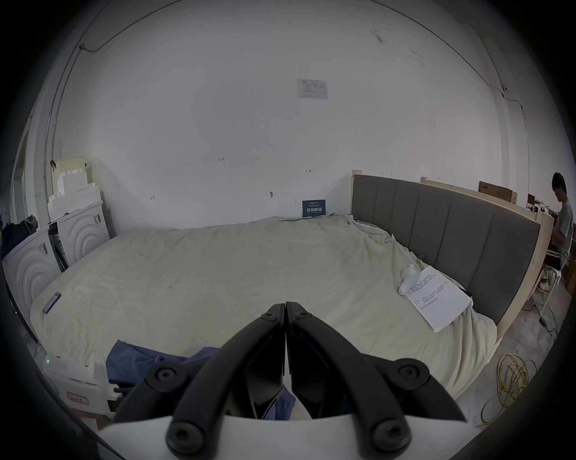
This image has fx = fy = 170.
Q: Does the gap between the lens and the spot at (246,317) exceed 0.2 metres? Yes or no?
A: yes
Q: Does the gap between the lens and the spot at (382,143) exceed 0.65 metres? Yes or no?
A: yes
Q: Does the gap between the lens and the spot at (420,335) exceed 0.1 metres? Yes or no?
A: yes
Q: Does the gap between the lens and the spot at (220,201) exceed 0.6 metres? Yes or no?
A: yes
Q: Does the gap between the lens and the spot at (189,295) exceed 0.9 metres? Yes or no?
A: no
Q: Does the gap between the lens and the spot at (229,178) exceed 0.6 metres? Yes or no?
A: yes
